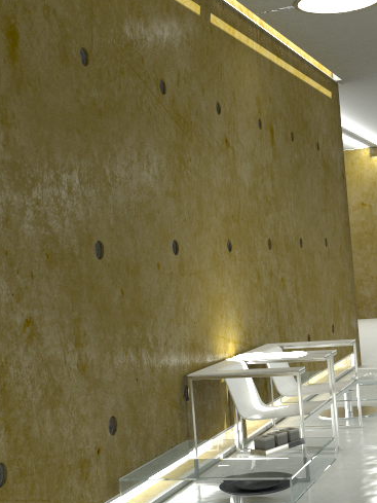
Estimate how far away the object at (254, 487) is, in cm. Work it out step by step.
Opposite edges: (219, 487), (289, 486)
Physical span ≈ 35.4 cm
Apparent span = √((289 − 219)² + (487 − 486)²) = 70 px
Focal length ≈ 910 px
Distance = focal length × physical span ÷ apparent span = 910 × 35.4 ÷ 70 = 460.2 cm
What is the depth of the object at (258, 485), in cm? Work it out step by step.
Opposite edges: (237, 484), (287, 482)
Physical span ≈ 25.5 cm
Apparent span = √((287 − 237)² + (484 − 482)²) = 50 px
Distance = focal length × physical span ÷ apparent span = 910 × 25.5 ÷ 50 = 464.1 cm
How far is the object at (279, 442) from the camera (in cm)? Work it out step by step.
Opposite edges: (249, 450), (301, 436)
Physical span ≈ 29.2 cm
Apparent span = √((301 − 249)² + (450 − 436)²) = 54 px
Distance = focal length × physical span ÷ apparent span = 910 × 29.2 ÷ 54 = 492.1 cm
